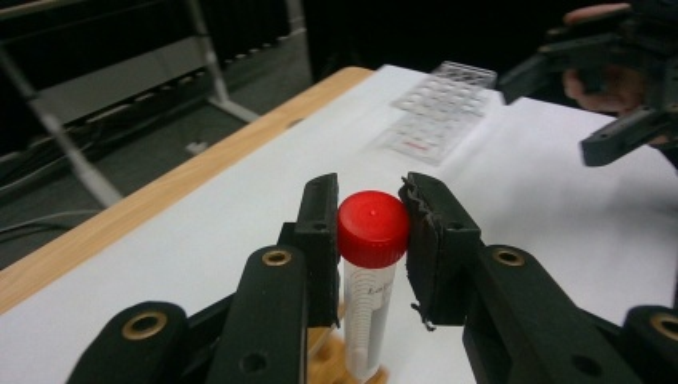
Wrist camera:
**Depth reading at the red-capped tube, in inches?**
About 3.4 in

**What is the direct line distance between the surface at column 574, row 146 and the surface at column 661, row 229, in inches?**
About 6.0 in

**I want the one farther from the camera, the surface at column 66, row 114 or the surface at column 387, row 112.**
The surface at column 66, row 114

